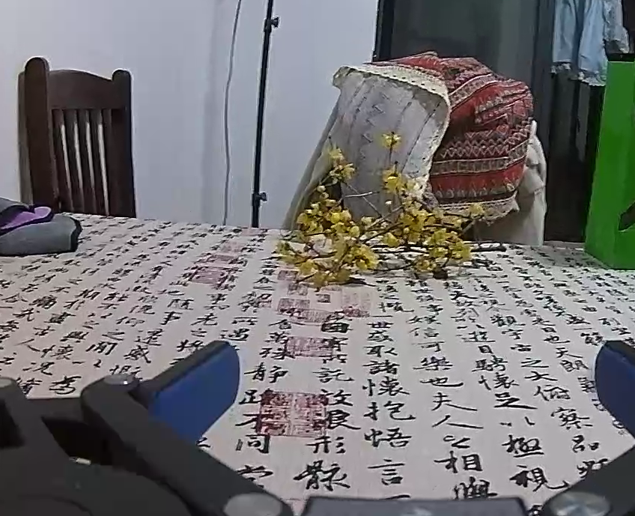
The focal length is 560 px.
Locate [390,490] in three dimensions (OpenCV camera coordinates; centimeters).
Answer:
(3.1, 11.1, 24.8)

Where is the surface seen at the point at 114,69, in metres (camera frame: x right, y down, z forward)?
(-0.498, -0.431, 1.225)

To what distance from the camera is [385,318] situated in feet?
1.551

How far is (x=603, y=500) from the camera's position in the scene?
0.059 m

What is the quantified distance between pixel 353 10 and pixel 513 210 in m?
1.087

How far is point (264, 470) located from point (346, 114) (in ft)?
3.605

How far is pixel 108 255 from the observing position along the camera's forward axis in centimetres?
60.8

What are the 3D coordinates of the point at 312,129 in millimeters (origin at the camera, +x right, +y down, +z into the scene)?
(-23, -456, 1968)

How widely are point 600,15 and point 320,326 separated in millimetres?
2726

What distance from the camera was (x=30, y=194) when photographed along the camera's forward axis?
936 millimetres

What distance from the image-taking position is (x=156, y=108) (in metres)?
1.522

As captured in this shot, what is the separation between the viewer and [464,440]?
0.292 meters

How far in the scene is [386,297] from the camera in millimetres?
533

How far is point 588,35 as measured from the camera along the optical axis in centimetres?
242.7

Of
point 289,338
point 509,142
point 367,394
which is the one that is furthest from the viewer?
point 509,142

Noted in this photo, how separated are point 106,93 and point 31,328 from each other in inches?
35.53

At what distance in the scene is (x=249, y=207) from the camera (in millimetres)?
1968

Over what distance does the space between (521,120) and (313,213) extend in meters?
0.725

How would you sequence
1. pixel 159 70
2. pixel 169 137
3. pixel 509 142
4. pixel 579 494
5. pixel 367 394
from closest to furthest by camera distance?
pixel 579 494, pixel 367 394, pixel 509 142, pixel 159 70, pixel 169 137

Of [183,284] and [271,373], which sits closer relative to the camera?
[271,373]

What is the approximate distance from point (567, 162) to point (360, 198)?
1959 mm

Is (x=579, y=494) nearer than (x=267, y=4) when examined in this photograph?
Yes
